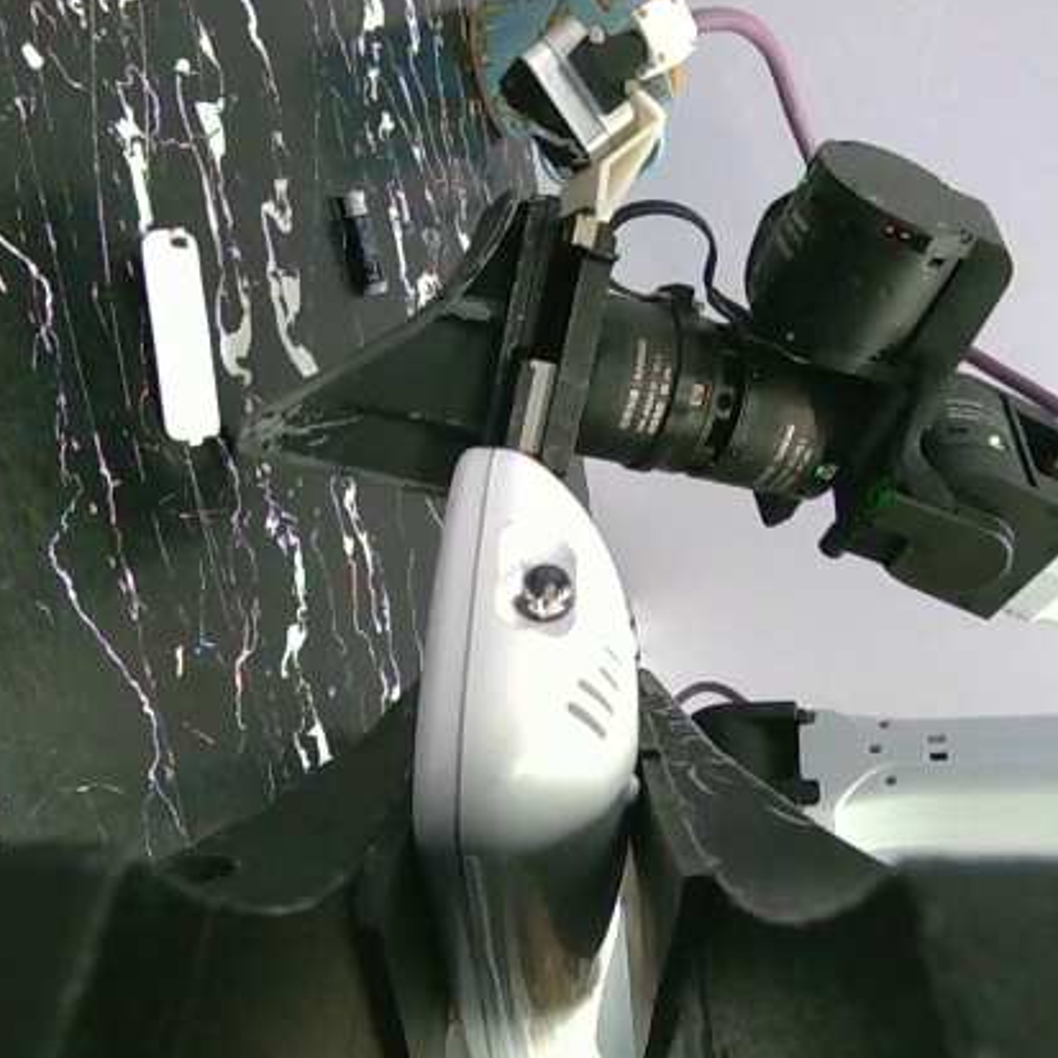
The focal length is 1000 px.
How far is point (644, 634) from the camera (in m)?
0.856
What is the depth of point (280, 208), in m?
0.372
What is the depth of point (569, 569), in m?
0.098
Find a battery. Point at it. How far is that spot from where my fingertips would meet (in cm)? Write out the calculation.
Where the fingertips would meet: pixel (539, 687), depth ≈ 14.9 cm
Battery: pixel (362, 265), depth ≈ 42.4 cm
Forward = object depth − fingertip depth = 42.4 − 14.9 = 27.5 cm
Right of the fingertips ≈ -7.9 cm
Down from the fingertips ≈ -14.4 cm
Total distance = √(forward² + right² + down²) = √(27.5² + (-7.9)² + (-14.4)²) = 32.0 cm
